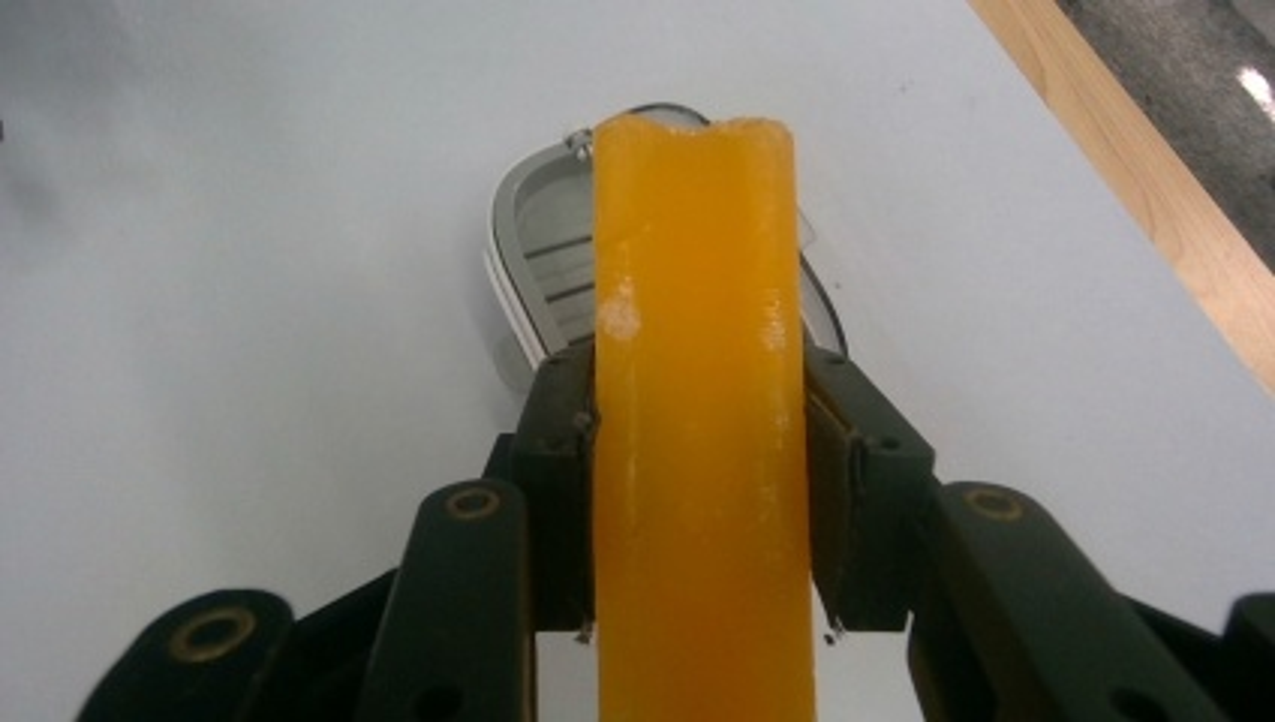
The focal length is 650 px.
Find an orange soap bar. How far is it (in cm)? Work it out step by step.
Position in the image: (702, 539)
Edges: (601, 423), (800, 416)
Span in the image = √((800 − 601)² + (423 − 416)²) = 199 px
Physical span ≈ 2.7 cm
Depth = focal length × physical span ÷ span in the image = 650 × 2.7 ÷ 199 = 8.8 cm
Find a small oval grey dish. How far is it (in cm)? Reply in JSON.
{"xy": [536, 257], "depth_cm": 20.3}
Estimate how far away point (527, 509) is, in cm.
7.3
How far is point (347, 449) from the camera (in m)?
0.230
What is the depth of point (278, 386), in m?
0.236
